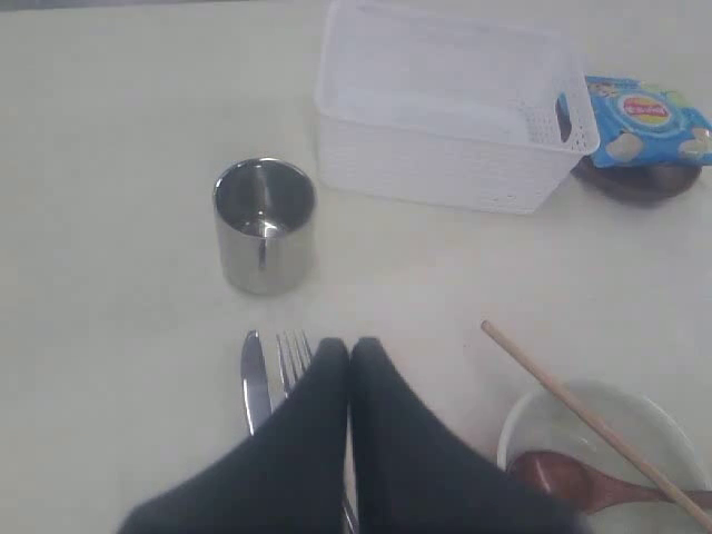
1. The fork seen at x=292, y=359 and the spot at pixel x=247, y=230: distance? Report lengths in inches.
Roughly 3.9 inches.
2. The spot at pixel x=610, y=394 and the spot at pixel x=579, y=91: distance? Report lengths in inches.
Roughly 9.7 inches.
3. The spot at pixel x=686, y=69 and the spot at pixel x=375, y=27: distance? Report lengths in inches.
Roughly 15.4 inches.
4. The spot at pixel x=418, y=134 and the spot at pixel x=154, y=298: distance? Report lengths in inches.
Roughly 8.7 inches.
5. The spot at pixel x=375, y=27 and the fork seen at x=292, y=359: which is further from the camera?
The spot at pixel x=375, y=27.
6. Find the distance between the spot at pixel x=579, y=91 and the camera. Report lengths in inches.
Roughly 17.8 inches.
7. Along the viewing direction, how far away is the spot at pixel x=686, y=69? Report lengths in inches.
Roughly 25.1 inches.
